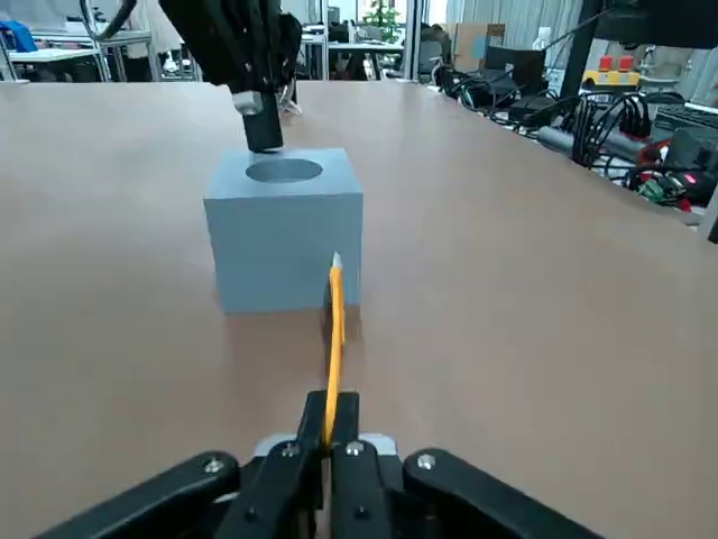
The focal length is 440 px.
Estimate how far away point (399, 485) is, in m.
0.099
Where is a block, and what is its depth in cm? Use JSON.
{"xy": [285, 208], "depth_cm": 24.2}
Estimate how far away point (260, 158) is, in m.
0.291
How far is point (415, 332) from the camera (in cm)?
26.5
